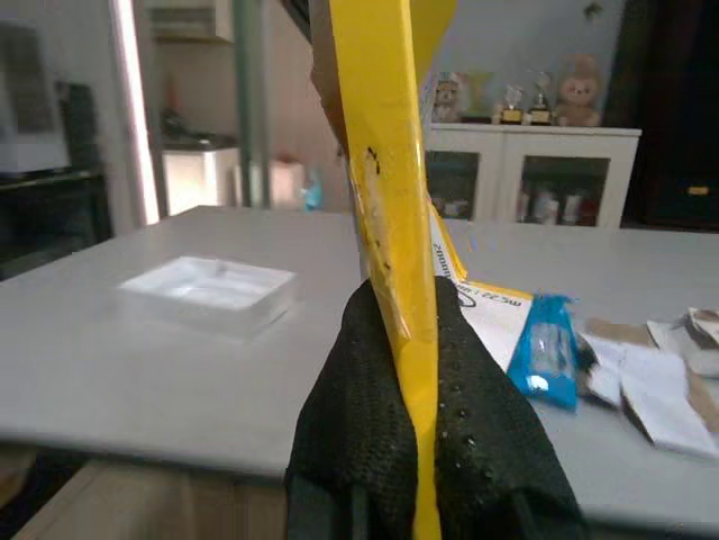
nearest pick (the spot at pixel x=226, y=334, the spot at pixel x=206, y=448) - The spot at pixel x=206, y=448
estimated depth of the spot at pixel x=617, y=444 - 29.2 centimeters
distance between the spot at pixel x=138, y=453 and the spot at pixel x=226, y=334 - 14.3 centimeters
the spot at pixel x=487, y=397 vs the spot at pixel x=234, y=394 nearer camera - The spot at pixel x=487, y=397
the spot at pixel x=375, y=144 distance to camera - 6.6 centimeters
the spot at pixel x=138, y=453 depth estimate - 28.0 centimeters
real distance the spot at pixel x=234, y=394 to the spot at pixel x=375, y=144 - 31.0 centimeters
